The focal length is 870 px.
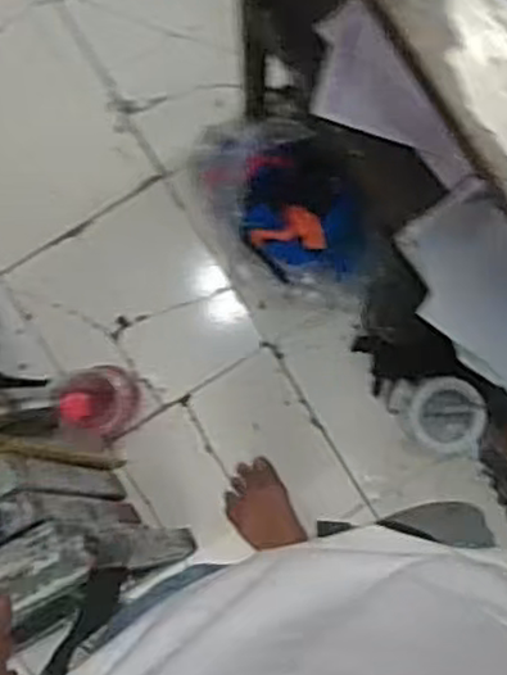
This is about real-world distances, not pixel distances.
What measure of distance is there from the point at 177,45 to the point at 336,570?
1.101m

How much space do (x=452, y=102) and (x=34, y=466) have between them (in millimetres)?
679

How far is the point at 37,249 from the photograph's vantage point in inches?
53.42

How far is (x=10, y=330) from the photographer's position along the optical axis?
134.9cm

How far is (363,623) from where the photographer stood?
1.156ft

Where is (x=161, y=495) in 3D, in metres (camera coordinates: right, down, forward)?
(-0.141, 0.247, 1.349)

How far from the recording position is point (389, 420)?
1360 millimetres

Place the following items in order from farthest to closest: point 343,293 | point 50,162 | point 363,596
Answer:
point 50,162 → point 343,293 → point 363,596

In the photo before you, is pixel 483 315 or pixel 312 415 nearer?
pixel 483 315

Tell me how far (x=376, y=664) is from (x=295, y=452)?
1038mm

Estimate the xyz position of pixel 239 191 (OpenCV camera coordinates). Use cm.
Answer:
(-1.5, -18.6, 117.0)

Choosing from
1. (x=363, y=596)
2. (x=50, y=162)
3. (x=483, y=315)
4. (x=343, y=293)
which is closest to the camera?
(x=363, y=596)

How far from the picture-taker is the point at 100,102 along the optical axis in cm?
137.4

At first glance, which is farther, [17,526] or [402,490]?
[402,490]

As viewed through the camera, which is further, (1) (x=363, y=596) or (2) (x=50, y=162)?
(2) (x=50, y=162)

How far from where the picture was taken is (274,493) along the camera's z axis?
4.426 feet

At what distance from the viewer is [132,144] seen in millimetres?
1370

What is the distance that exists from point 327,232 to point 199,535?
50.6 centimetres

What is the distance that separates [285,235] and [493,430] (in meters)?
0.469

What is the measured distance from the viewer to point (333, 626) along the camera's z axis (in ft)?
1.160

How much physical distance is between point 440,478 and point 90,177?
0.705 metres

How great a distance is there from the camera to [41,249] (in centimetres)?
135.6

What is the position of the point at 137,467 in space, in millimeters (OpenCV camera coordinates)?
(-175, 203, 1353)
